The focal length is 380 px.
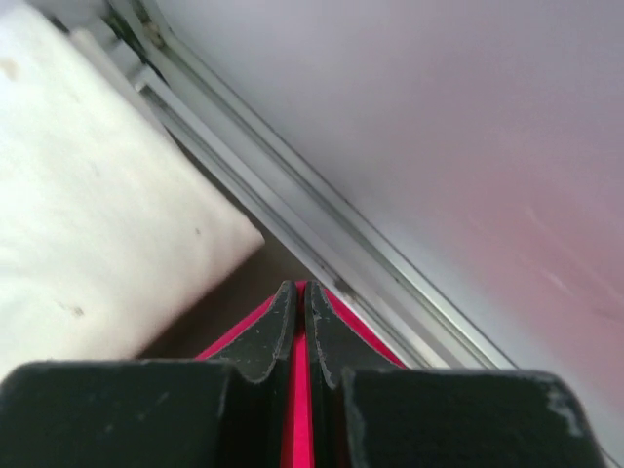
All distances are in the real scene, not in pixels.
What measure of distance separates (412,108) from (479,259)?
0.321 ft

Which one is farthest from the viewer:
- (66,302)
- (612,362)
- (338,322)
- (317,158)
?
(317,158)

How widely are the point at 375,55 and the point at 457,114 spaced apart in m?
0.037

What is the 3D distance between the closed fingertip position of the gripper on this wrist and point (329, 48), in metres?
0.099

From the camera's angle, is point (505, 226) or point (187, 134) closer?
point (505, 226)

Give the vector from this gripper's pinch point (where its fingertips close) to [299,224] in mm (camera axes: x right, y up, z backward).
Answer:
(-5, 29, -133)

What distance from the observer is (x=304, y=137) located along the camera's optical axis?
271 mm

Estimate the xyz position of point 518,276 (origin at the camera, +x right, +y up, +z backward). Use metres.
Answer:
(0.098, -0.019, -0.181)

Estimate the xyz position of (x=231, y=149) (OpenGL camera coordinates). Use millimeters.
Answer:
(-63, 69, -299)

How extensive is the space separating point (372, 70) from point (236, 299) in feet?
0.560

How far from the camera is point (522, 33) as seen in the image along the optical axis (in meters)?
0.087

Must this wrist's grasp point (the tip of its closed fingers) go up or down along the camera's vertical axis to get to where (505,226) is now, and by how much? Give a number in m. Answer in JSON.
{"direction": "up", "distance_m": 0.025}

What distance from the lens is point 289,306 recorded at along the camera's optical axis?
0.112m

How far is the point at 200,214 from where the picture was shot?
235mm

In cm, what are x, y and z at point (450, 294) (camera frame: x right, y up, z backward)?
(10.6, -4.4, -28.9)

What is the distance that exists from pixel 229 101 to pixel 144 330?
19.7 cm

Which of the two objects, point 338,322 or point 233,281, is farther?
point 233,281

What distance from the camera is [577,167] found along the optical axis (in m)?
0.104

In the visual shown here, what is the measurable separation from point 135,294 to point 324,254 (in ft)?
0.416

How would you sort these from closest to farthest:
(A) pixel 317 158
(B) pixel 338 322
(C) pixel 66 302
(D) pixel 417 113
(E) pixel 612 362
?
1. (B) pixel 338 322
2. (D) pixel 417 113
3. (E) pixel 612 362
4. (C) pixel 66 302
5. (A) pixel 317 158

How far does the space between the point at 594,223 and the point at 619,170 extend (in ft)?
0.087

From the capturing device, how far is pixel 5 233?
0.227 m

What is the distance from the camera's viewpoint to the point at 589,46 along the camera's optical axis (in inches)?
3.06

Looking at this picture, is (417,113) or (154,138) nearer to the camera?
(417,113)

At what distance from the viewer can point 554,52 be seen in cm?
8.4

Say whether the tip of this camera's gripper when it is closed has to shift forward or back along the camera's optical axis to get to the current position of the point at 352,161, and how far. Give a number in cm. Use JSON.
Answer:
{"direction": "forward", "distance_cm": 8.6}

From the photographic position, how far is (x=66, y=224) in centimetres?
23.0
